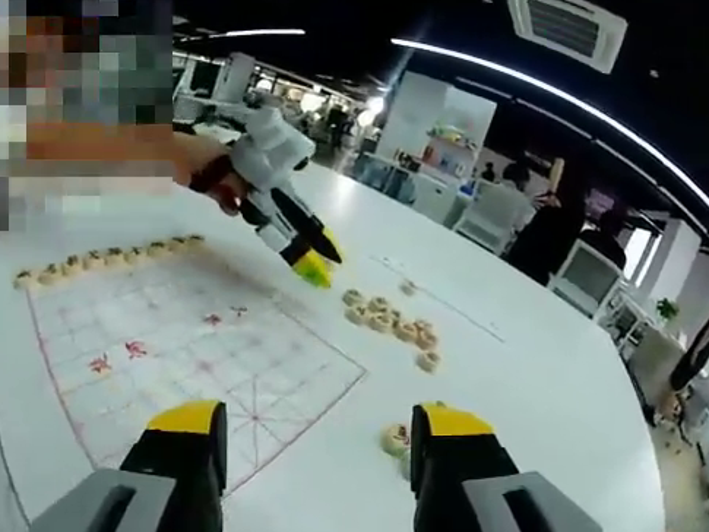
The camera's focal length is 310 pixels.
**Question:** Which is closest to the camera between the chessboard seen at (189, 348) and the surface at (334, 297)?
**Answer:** That's the chessboard seen at (189, 348).

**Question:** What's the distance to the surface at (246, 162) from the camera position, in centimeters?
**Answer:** Its depth is about 29.4 centimeters.

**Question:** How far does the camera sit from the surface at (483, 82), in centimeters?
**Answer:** Estimated at 414.4 centimeters.

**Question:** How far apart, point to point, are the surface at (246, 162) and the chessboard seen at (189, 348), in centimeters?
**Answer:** Estimated: 19.3 centimeters.

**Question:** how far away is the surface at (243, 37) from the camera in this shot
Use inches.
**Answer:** It's roughly 156.1 inches from the lens.

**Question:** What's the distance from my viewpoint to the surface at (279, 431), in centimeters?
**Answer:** Approximately 20.5 centimeters.

